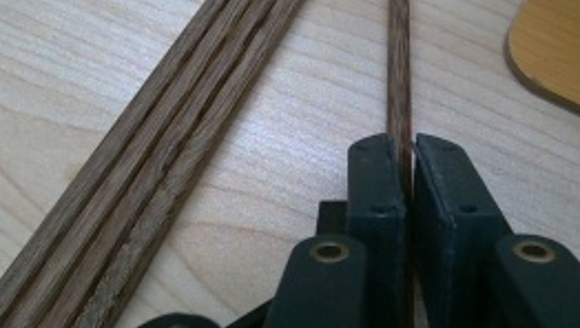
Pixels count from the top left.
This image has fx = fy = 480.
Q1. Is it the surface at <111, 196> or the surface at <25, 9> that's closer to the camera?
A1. the surface at <111, 196>

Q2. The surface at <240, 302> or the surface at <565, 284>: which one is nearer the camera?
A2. the surface at <565, 284>

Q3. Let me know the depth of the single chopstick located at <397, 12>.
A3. about 0.125 m

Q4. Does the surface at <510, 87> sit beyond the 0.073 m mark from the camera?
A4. yes

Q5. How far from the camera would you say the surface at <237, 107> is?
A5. about 0.124 m

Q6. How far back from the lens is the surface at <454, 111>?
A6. about 0.116 m

